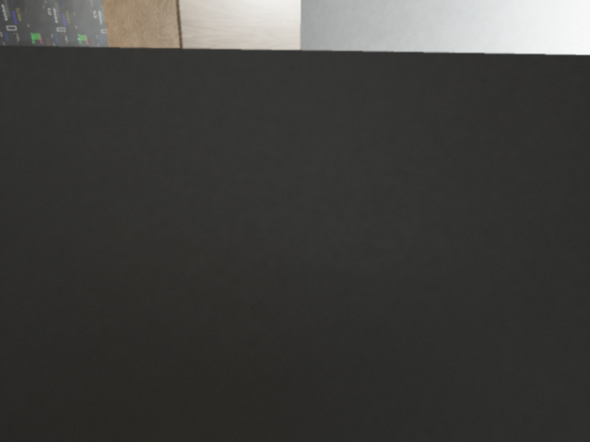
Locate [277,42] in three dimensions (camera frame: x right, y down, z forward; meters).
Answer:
(-0.036, -0.358, 0.818)

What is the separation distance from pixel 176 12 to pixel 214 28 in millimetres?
78

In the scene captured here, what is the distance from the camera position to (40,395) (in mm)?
540

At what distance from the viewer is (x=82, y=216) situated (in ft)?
1.491

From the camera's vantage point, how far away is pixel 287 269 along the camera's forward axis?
518mm

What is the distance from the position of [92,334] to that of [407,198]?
431 millimetres

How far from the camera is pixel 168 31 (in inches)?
24.64

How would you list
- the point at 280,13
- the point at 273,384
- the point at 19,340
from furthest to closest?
the point at 280,13 → the point at 273,384 → the point at 19,340

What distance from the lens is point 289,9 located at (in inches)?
32.65

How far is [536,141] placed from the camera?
1.632 feet

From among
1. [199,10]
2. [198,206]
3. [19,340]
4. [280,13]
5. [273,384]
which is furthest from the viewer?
[280,13]

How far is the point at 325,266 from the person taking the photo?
52.5 cm

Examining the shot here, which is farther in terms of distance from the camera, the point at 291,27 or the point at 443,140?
the point at 291,27

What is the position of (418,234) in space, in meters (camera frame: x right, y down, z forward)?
(0.159, 0.017, 0.525)

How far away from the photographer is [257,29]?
760 mm

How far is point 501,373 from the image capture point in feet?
2.127

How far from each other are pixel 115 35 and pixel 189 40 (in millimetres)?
156

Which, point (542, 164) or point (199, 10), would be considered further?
point (199, 10)

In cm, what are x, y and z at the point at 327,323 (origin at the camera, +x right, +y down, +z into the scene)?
(4.5, 14.2, 56.1)

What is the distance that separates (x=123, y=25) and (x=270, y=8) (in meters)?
0.271

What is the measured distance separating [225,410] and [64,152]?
41.2cm

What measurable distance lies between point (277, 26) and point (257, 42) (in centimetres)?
7.4

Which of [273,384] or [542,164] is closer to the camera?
[542,164]
